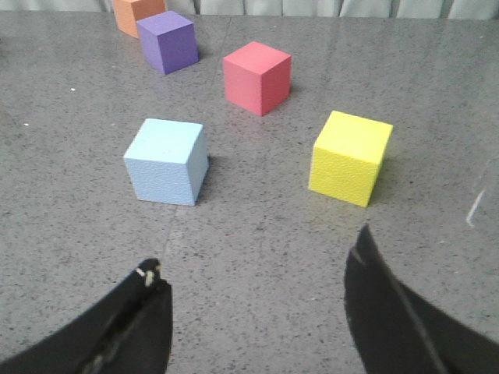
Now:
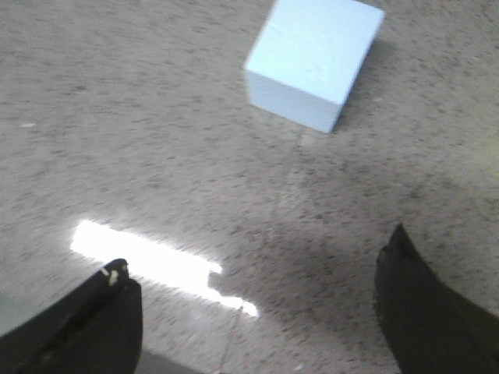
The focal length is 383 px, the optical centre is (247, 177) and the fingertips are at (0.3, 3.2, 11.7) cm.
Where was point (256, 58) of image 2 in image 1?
[130, 151]
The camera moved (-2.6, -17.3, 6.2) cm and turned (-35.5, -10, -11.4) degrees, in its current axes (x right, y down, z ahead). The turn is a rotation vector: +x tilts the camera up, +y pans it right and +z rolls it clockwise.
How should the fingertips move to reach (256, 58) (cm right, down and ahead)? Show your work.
Match in image 1: (130, 151)
Lens distortion: small
With the camera's turn undone = (130, 151) rotated by (35.5, 10, 11.4) degrees = (215, -154)
Parallax in y = -154 - 58 = -212 px
Pixels from centre = -154 - 177 = -331 px
Depth = (focal length × move down - pixels from centre × move ahead) / parallax = (383 × (-17.3) - (-331) × 6.2) / (-212) = (-6625.9 - (-2052.2)) / (-212) = -4573.7 / (-212) = 21.6 cm
Right of the camera = (x - centre x) × depth / focal length = (256 - 247) × 21.6 / 383 = 0.5 cm
Down from the camera = (y - centre y) × depth / focal length = (58 - 177) × 21.6 / 383 = -6.7 cm
From the fingertips = (right, down, depth) - fingertips = (0.5, -6.7, 21.6) - (0.3, 3.2, 11.7) = (0.2, -9.9, 9.9) cm
Would the fingertips close on that exact spot? no
